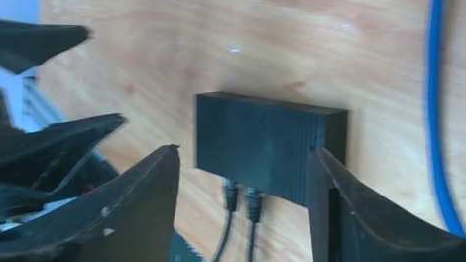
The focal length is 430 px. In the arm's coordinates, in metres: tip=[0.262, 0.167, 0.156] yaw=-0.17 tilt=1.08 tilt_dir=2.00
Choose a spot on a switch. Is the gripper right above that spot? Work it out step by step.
Switch: at (272, 144)
Going straight down, the gripper lands at: (424, 124)
Gap right in the picture ≈ -0.100 m
Gap up in the picture ≈ -0.019 m
Picture right, in the arm's axes = (cos(yaw), sin(yaw)) = (cos(-0.17), sin(-0.17)) = (0.986, -0.169)
Picture up, in the arm's axes = (-sin(yaw), cos(yaw)) = (0.169, 0.986)
Move = gap right * picture right + gap up * picture up = -0.100 * (0.986, -0.169) + (-0.019) * (0.169, 0.986) = (-0.102, -0.002) m
Goal = tip + move = (0.262, 0.167) + (-0.102, -0.002) = (0.160, 0.165) m
Distance to move = sqrt((-0.102)^2 + (-0.002)^2) = 0.102 m
Lined up (within 0.02 m)? 0.102 >= 0.02, so no
